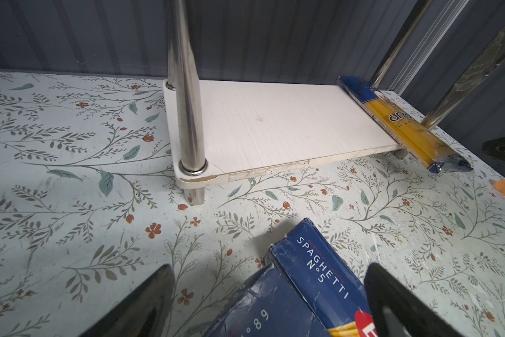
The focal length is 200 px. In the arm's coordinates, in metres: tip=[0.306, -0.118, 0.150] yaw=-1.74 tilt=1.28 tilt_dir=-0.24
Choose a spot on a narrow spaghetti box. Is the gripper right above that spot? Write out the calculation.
Narrow spaghetti box: pixel (302, 255)
Where the gripper would land: (247, 311)
Offset right in the picture ≈ 0.061 m
Offset up in the picture ≈ 0.054 m
Picture right, in the arm's axes = (cos(yaw), sin(yaw)) = (cos(-1.74), sin(-1.74)) = (-0.168, -0.986)
Picture up, in the arm's axes = (-sin(yaw), cos(yaw)) = (0.986, -0.168)
Move = offset right · picture right + offset up · picture up = 0.061 · (-0.168, -0.986) + 0.054 · (0.986, -0.168) = (0.043, -0.069) m
Target = tip + move = (0.306, -0.118) + (0.043, -0.069) = (0.349, -0.187) m
Distance to move = √(0.043² + (-0.069)²) = 0.081 m
Lined up (within 0.02 m)? 0.081 ≥ 0.02, so no
